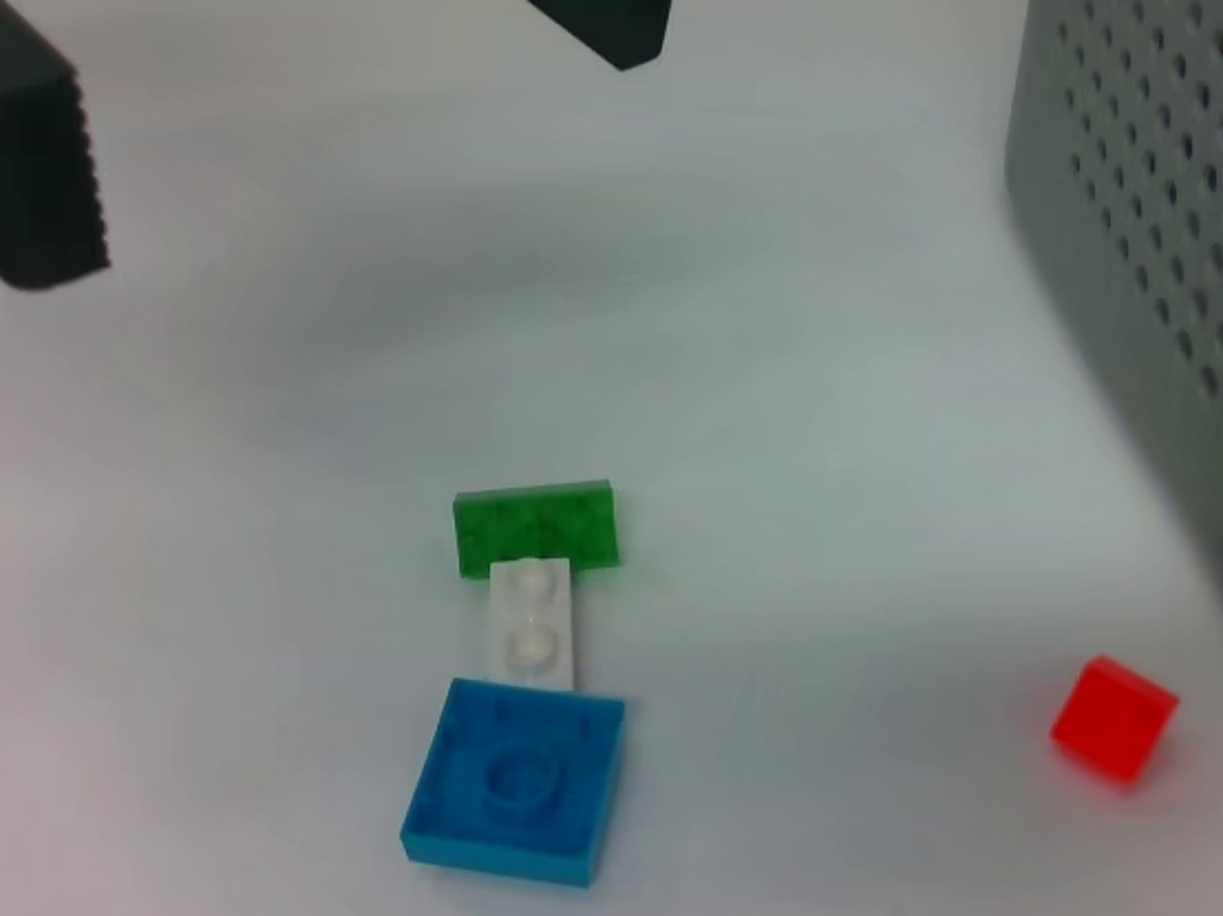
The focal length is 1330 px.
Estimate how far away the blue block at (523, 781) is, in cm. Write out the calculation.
Physical size ≈ 3.2 cm
Opposite edges: (425, 767), (612, 795)
Apparent size = √((612 - 425)² + (795 - 767)²) = 189 px
Depth = focal length · physical size / apparent size = 1330 · 3.2 / 189 = 22.5 cm
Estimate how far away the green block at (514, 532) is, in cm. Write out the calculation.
Physical size ≈ 3.1 cm
Opposite edges: (458, 538), (614, 522)
Apparent size = √((614 - 458)² + (538 - 522)²) = 157 px
Depth = focal length · physical size / apparent size = 1330 · 3.1 / 157 = 26.3 cm
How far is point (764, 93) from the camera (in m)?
0.39
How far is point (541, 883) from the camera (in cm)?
22.5
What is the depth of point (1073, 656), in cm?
25.5
